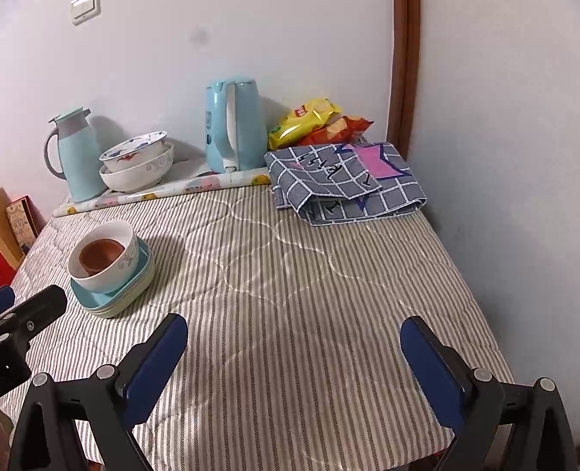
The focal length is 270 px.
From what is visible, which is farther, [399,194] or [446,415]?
[399,194]

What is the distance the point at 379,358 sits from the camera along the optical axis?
10.35 inches

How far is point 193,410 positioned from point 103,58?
784 mm

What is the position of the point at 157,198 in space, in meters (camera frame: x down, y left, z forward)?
(-0.081, 0.285, 0.519)

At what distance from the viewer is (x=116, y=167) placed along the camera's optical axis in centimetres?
48.1

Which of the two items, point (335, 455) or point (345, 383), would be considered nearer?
point (335, 455)

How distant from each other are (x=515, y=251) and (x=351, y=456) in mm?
404

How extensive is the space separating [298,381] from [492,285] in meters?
0.41

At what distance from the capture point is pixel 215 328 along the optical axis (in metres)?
0.30

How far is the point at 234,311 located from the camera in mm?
319

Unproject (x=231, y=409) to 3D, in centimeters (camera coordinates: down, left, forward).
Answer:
(17.8, 6.1, 22.7)

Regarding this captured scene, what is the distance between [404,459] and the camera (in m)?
0.17

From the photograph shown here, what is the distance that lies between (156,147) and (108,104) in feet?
0.82

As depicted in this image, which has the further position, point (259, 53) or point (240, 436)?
point (259, 53)

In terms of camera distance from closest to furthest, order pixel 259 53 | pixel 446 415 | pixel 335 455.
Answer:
1. pixel 446 415
2. pixel 335 455
3. pixel 259 53

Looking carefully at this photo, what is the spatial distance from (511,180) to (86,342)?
2.308ft

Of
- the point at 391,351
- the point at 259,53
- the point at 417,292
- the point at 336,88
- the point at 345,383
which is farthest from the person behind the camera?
the point at 336,88

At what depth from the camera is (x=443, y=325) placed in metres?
0.28

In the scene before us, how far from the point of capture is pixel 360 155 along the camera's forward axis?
488mm

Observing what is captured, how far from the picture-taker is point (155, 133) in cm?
59.5

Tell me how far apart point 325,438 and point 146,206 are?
0.53 m

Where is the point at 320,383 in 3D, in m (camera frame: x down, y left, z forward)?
(0.155, -0.032, 0.247)

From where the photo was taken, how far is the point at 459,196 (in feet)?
1.60
